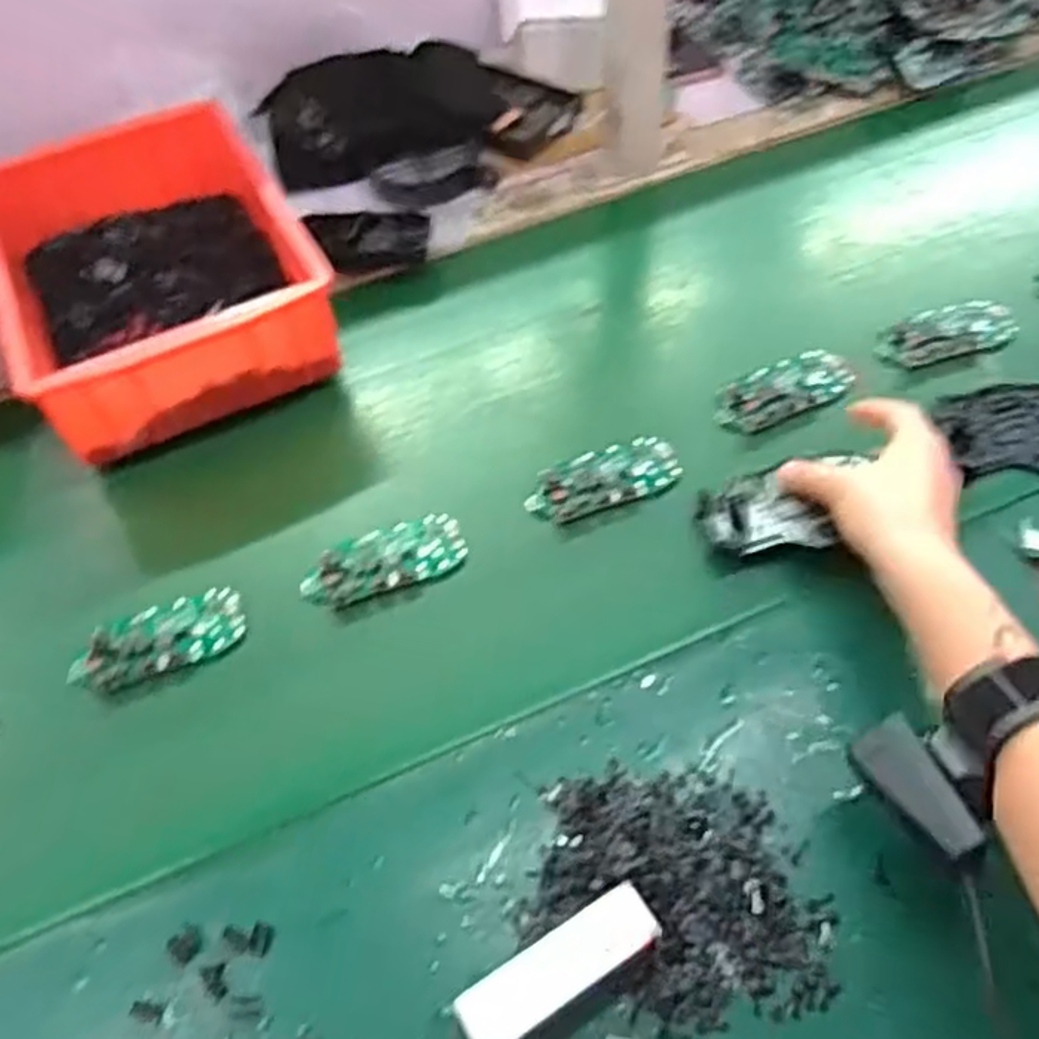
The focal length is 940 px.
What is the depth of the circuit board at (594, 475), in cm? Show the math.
Opposite edges: (524, 506), (678, 457)
Real span ≈ 10.6 cm
Span in pixels = √((678 - 524)² + (506 - 457)²) = 162 px
Distance from the camera = focal length · real span / span in pixels = 940 · 10.6 / 162 = 61.5 cm
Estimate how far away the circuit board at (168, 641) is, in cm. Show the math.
Opposite edges: (67, 675), (246, 614)
Real span ≈ 11.4 cm
Span in pixels = √((246 - 67)² + (675 - 614)²) = 189 px
Distance from the camera = focal length · real span / span in pixels = 940 · 11.4 / 189 = 56.7 cm
